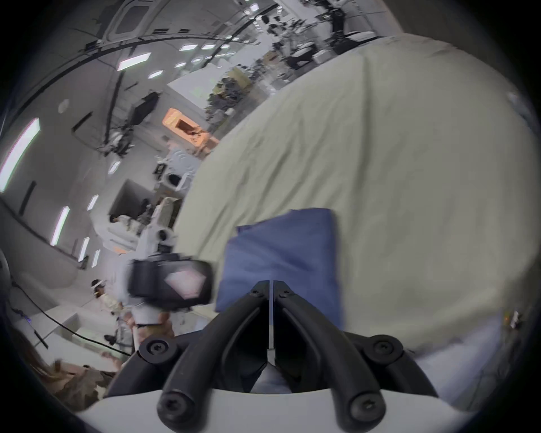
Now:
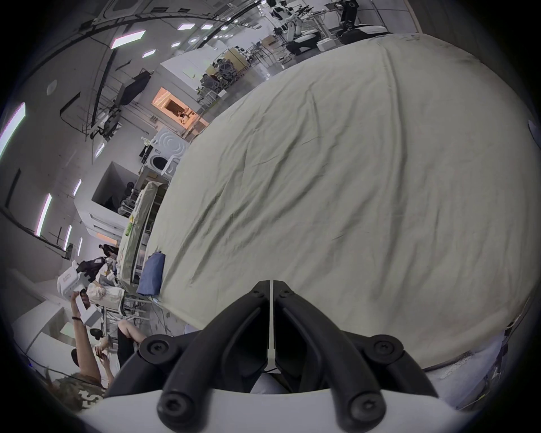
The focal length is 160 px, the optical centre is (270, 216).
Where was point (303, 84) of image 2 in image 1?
[294, 103]
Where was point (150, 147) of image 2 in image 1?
[164, 165]
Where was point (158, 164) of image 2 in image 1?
[172, 181]
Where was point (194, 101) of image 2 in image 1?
[203, 120]
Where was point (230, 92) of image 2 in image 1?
[237, 109]
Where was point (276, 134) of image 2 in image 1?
[271, 151]
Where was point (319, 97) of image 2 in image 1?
[306, 115]
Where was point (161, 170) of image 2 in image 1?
[175, 186]
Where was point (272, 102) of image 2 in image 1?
[269, 121]
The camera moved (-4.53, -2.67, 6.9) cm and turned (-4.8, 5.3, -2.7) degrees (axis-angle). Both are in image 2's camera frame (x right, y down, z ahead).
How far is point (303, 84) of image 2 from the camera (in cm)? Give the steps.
Match in image 1: (294, 103)
Lens distortion: too large to triangulate
Estimated depth ≈ 43.8 cm
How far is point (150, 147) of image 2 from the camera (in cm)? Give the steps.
Match in image 1: (164, 165)
Lens distortion: too large to triangulate
Estimated depth ≈ 200.2 cm
